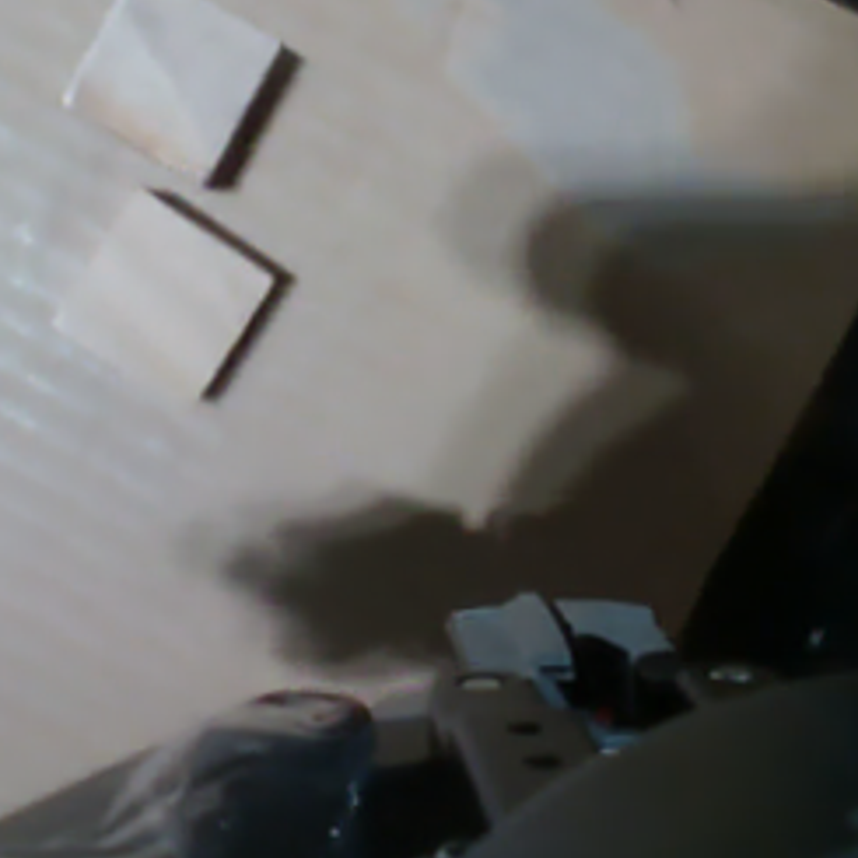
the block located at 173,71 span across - 30 mm.
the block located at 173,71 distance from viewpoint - 280 mm.
